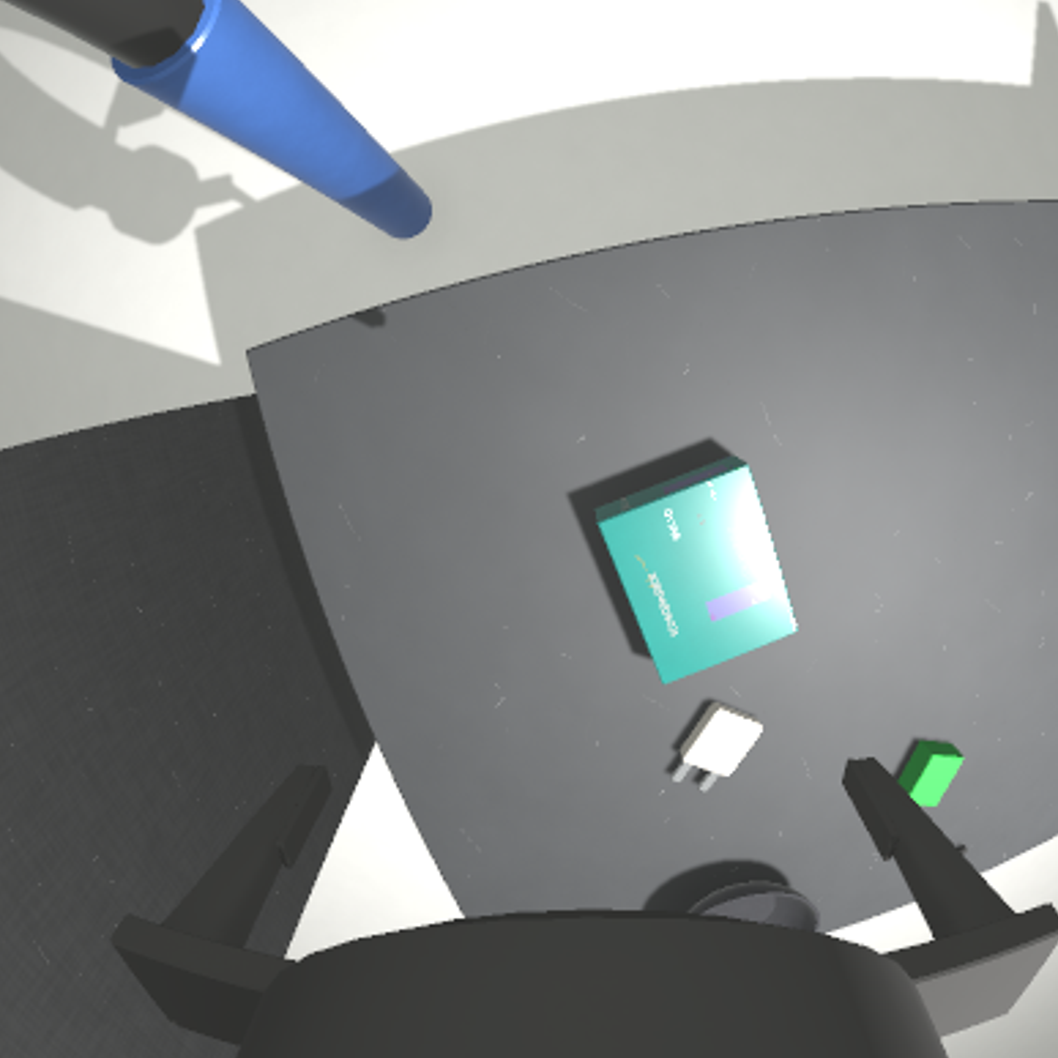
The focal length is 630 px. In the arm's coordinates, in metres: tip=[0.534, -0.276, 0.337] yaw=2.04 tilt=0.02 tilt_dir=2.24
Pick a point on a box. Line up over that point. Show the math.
Box: at (698, 567)
Where the gripper would land: (572, 492)
Error right in the image ≈ 0.066 m
Error up in the image ≈ -0.036 m
Image right, in the arm's axes = (cos(yaw), sin(yaw)) = (cos(2.04), sin(2.04)) = (-0.452, 0.892)
Image up, in the arm's axes = (-sin(yaw), cos(yaw)) = (-0.892, -0.452)
Move = error right × image right + error up × image up = 0.066 × (-0.452, 0.892) + (-0.036) × (-0.892, -0.452) = (0.002, 0.075) m
Goal = tip + move = (0.534, -0.276) + (0.002, 0.075) = (0.536, -0.201) m
Length of the move = √(0.002² + 0.075²) = 0.075 m
Lined up to begin with (within 0.02 m)? 0.075 ≥ 0.02, so no
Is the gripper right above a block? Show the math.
Block: at (930, 772)
Where the gripper would land: (572, 492)
Error right in the image ≈ 0.259 m
Error up in the image ≈ -0.211 m
Image right, in the arm's axes = (cos(yaw), sin(yaw)) = (cos(2.04), sin(2.04)) = (-0.452, 0.892)
Image up, in the arm's axes = (-sin(yaw), cos(yaw)) = (-0.892, -0.452)
Move = error right × image right + error up × image up = 0.259 × (-0.452, 0.892) + (-0.211) × (-0.892, -0.452) = (0.071, 0.326) m
Goal = tip + move = (0.534, -0.276) + (0.071, 0.326) = (0.605, 0.050) m
Length of the move = √(0.071² + 0.326²) = 0.334 m
Lined up (within 0.02 m)? 0.334 ≥ 0.02, so no
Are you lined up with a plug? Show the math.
Plug: at (717, 744)
Where the gripper would land: (572, 492)
Error right in the image ≈ 0.090 m
Error up in the image ≈ -0.166 m
Image right, in the arm's axes = (cos(yaw), sin(yaw)) = (cos(2.04), sin(2.04)) = (-0.452, 0.892)
Image up, in the arm's axes = (-sin(yaw), cos(yaw)) = (-0.892, -0.452)
Move = error right × image right + error up × image up = 0.090 × (-0.452, 0.892) + (-0.166) × (-0.892, -0.452) = (0.107, 0.155) m
Goal = tip + move = (0.534, -0.276) + (0.107, 0.155) = (0.641, -0.121) m
Length of the move = √(0.107² + 0.155²) = 0.188 m
Lined up (within 0.02 m)? 0.188 ≥ 0.02, so no
